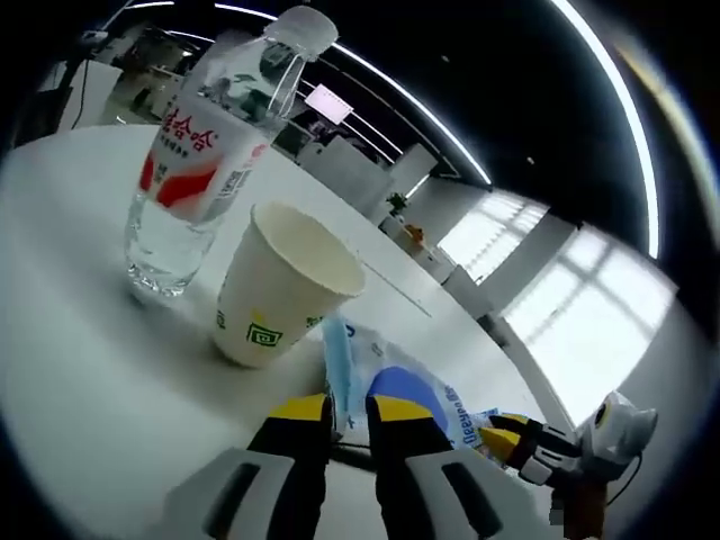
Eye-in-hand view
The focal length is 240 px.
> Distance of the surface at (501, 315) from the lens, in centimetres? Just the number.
233.4
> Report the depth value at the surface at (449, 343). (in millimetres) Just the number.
548
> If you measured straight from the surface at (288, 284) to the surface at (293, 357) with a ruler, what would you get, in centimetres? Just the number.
9.6
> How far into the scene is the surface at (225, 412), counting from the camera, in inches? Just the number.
4.0
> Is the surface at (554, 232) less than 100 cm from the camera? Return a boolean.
False
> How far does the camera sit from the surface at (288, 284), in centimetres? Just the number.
9.7
